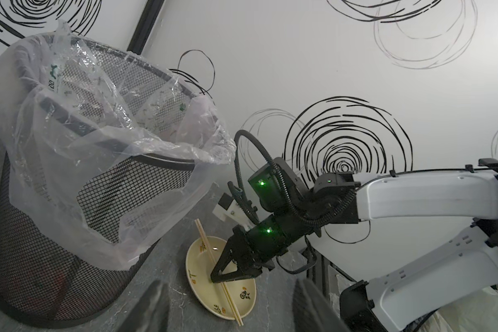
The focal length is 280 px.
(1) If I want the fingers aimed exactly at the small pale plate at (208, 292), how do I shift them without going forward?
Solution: Roughly 3.6 cm left and 36.8 cm down.
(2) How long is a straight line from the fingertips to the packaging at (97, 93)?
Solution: I estimate 34.0 cm.
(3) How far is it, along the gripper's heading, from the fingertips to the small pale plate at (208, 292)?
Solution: Looks like 25.3 cm.
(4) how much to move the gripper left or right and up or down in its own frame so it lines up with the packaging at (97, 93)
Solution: It's 17.4 cm left and 3.8 cm down.
